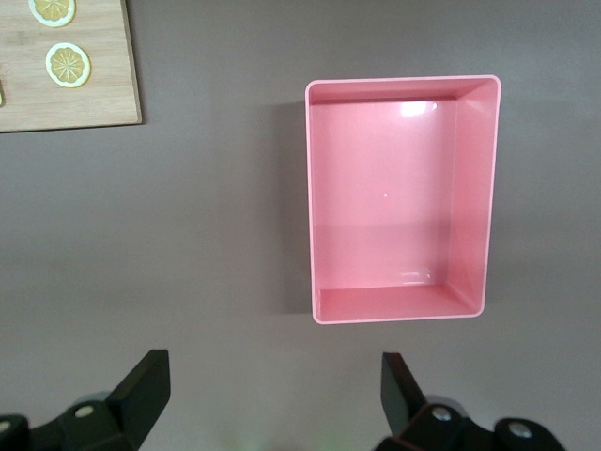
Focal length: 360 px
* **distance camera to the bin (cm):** 52.7
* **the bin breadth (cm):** 25.6
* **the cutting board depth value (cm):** 51.5
